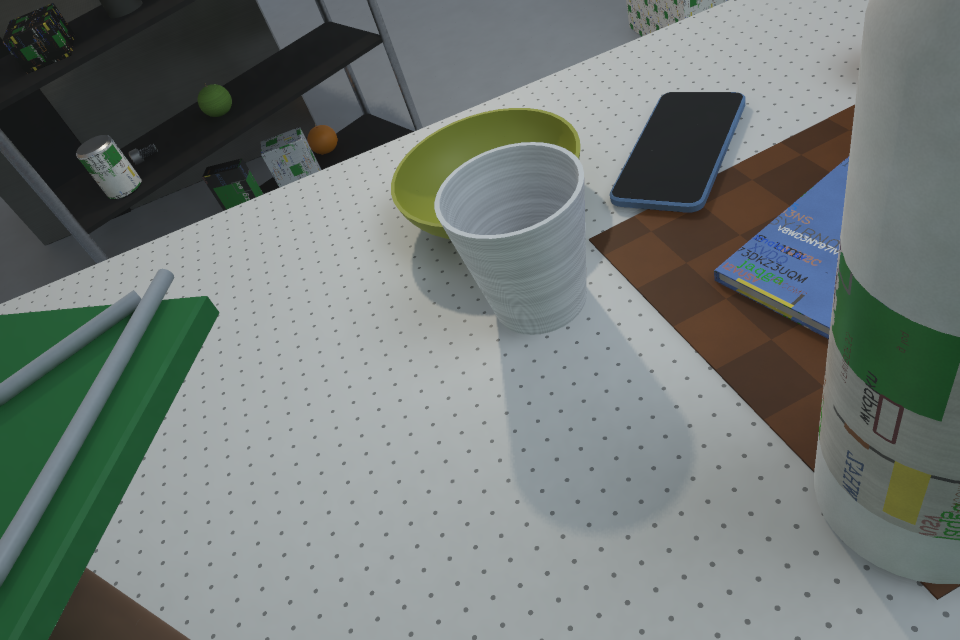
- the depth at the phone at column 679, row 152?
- 21.4 inches.
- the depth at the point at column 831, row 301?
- 16.2 inches.
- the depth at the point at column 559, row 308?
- 17.8 inches.
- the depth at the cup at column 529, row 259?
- 16.1 inches.
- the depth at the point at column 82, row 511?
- 5.5 inches.
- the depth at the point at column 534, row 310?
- 17.6 inches.
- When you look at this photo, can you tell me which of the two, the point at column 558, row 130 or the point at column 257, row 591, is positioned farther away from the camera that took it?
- The point at column 558, row 130.
